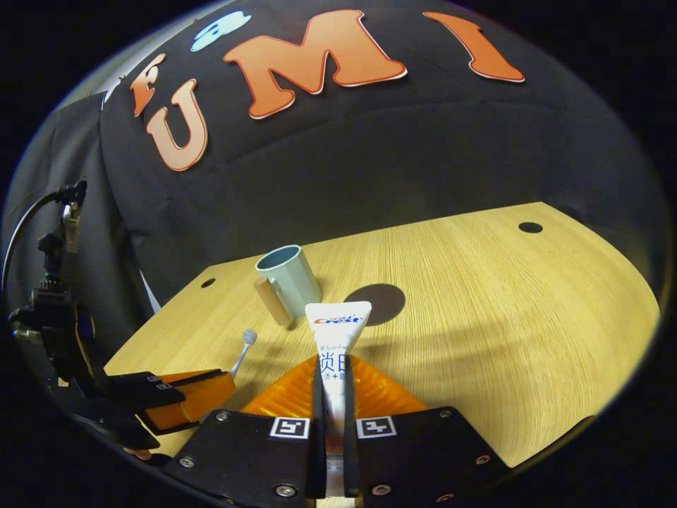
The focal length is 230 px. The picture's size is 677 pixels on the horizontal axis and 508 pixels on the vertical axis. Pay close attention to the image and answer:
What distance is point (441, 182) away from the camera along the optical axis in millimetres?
446

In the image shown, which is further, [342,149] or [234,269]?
[234,269]

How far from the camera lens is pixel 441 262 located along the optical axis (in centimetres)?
34.7

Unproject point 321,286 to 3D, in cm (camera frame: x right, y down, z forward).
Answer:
(-2.8, 6.3, 38.8)

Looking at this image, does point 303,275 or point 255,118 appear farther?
point 255,118

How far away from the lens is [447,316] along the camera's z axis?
0.786ft

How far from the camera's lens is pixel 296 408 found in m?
0.078

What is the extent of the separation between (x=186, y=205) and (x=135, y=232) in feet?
0.942

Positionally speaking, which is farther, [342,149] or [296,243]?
[296,243]

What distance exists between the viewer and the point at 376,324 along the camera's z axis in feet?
0.866

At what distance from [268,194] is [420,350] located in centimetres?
51.5

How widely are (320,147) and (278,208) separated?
21.3 cm

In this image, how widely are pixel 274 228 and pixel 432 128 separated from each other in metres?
0.490

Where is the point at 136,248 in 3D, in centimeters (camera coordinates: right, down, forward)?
(-78.8, -3.3, 62.1)

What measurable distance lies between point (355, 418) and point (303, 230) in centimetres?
55.5

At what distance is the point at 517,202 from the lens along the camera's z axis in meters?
0.423

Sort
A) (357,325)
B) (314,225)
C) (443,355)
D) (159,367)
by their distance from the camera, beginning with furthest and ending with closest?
(314,225)
(159,367)
(443,355)
(357,325)

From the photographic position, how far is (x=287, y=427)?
5.7cm

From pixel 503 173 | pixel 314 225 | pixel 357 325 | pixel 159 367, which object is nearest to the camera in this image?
pixel 357 325

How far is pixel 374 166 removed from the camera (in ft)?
1.488

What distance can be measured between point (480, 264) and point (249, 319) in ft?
1.289

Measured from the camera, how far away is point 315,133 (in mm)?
423

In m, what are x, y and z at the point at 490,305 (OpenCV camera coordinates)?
(0.188, 0.069, 0.227)
